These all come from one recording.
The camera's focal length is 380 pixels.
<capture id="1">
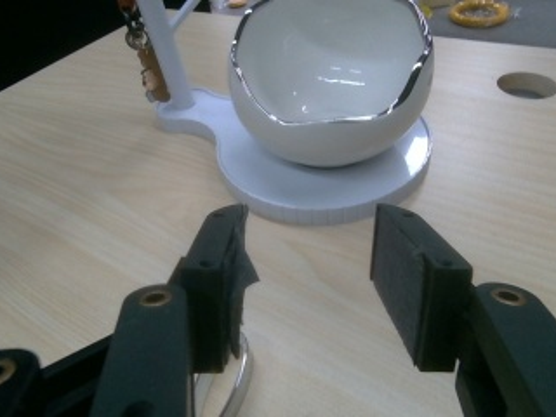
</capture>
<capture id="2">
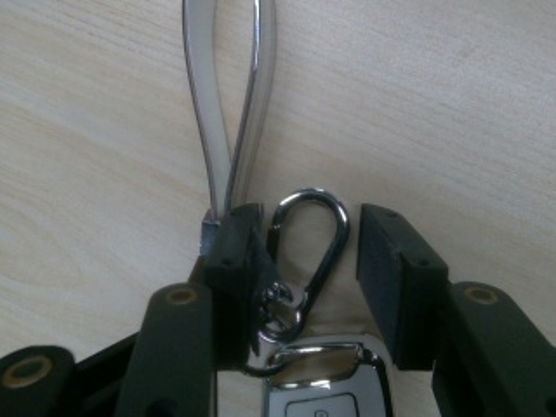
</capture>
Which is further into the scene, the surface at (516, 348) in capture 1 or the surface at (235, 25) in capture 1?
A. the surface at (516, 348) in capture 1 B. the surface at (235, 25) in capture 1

B

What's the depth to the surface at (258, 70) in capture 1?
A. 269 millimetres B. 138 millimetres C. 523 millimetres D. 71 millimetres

A

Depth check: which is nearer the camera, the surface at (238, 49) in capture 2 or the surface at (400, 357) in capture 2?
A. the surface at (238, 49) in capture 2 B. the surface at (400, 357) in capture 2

B

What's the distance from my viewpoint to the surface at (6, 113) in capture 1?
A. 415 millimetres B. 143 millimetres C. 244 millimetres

A

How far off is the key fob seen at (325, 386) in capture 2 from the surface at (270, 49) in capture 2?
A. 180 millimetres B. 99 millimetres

B

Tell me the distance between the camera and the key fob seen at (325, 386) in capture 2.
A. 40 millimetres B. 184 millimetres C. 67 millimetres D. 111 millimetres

D

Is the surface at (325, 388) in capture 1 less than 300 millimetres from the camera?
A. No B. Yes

B

